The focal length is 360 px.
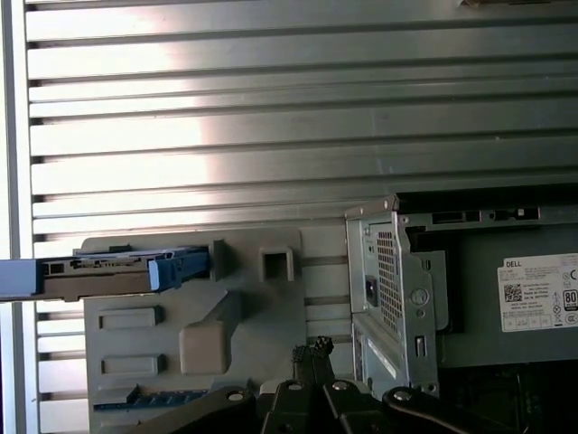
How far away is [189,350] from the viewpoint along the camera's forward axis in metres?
0.214

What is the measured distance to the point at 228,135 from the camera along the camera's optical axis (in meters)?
0.362

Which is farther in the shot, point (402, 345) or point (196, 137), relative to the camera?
point (196, 137)

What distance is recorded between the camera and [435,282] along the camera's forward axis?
0.192m

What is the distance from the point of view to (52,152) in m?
0.359

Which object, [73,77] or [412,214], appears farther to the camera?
[73,77]

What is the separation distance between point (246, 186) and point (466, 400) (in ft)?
0.968

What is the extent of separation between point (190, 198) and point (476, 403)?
1.117ft

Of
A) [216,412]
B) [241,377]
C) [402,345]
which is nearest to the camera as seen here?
[216,412]

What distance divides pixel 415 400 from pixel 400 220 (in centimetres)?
10.7

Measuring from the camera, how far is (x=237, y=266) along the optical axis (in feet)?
1.161

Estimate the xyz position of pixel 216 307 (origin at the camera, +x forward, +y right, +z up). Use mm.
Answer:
(280, -57, -68)

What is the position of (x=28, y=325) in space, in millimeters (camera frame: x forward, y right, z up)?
(353, -261, -105)

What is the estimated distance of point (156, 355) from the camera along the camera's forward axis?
1.128 feet

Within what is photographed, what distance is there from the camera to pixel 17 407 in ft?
1.144

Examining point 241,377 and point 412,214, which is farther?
point 241,377

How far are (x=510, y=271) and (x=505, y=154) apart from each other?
21.1cm

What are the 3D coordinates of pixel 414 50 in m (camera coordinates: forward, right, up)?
(0.367, 0.130, 0.177)

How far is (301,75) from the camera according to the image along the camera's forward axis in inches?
14.35

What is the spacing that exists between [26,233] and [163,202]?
0.142 metres

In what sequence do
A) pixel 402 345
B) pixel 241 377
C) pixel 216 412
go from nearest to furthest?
pixel 216 412 < pixel 402 345 < pixel 241 377

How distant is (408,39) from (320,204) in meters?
0.195

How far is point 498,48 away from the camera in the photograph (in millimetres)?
369
